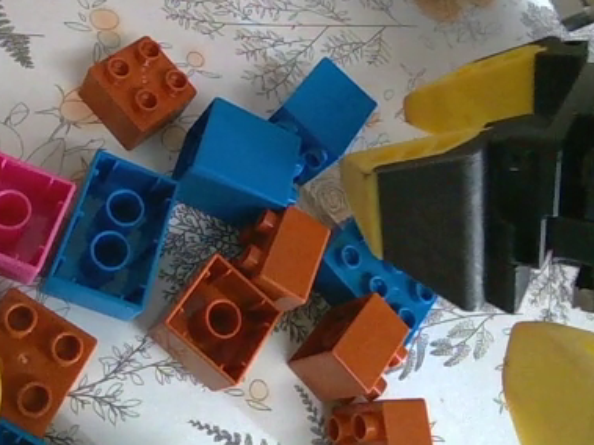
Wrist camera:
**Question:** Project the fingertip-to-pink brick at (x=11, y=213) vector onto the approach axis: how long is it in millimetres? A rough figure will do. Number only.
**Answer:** 96

